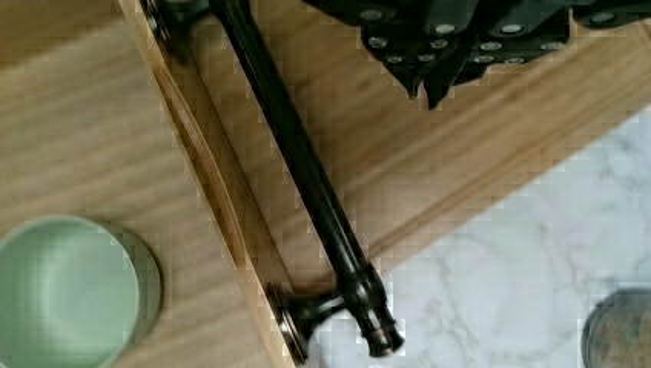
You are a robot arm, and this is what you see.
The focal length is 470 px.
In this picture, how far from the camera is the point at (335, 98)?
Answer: 38.7 cm
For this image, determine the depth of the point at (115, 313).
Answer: 36.2 cm
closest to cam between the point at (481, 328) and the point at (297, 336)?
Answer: the point at (297, 336)
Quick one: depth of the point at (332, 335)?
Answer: 37.9 cm
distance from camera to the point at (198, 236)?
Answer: 36.5 cm
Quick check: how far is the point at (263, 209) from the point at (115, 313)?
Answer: 13.6 cm
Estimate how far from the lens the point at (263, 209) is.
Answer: 37.8 cm
